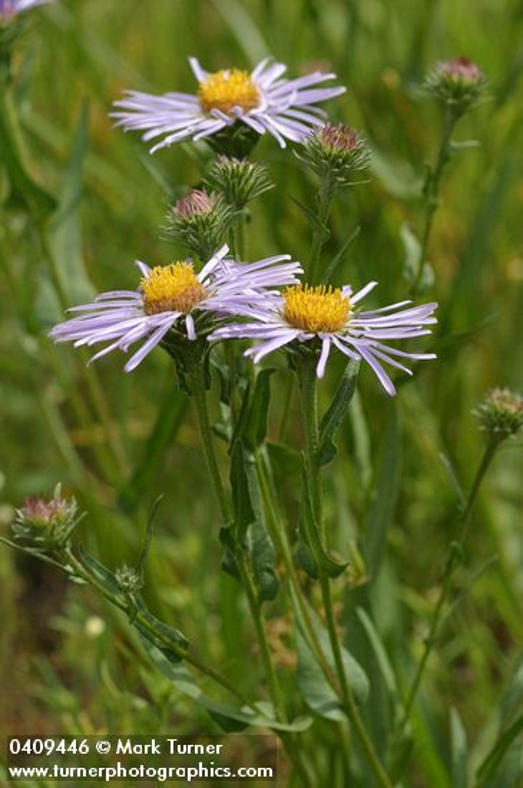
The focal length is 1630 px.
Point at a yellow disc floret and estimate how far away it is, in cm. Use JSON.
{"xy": [315, 308], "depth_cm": 30.1}
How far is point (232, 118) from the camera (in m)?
0.352
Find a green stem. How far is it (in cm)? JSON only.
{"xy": [447, 580], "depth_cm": 34.0}
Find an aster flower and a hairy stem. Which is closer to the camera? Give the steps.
Aster flower: pixel (174, 303), depth ≈ 29.8 cm
Hairy stem: pixel (433, 194), depth ≈ 38.3 cm
Comparison: 29.8 < 38.3
Closer: aster flower
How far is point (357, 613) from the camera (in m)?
0.369
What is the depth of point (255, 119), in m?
0.353
